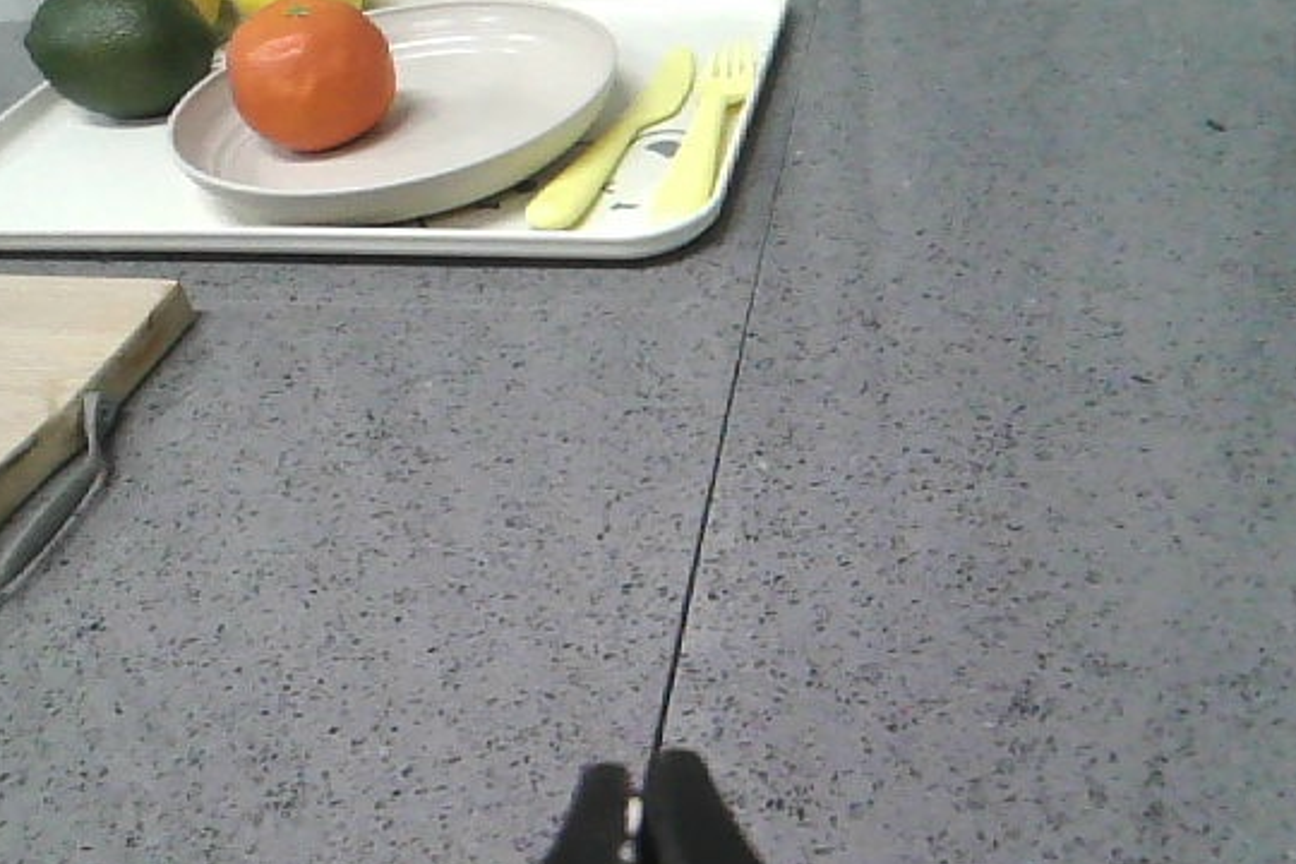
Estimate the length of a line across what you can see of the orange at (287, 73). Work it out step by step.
Real size: about 7.0 cm
Opposite edges: (229, 73), (394, 73)
Size in the image = 394 - 229 = 165 px
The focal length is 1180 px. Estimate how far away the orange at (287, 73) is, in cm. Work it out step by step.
Depth = focal length * real size / size in the image = 1180 * 7.0 / 165 = 50.1 cm
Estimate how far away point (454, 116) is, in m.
0.563
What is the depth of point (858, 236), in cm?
44.7
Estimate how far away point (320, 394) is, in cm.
41.0
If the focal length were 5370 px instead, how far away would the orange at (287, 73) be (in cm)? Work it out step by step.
Depth = focal length * real size / size in the image = 5370 * 7.0 / 165 = 227.8 cm
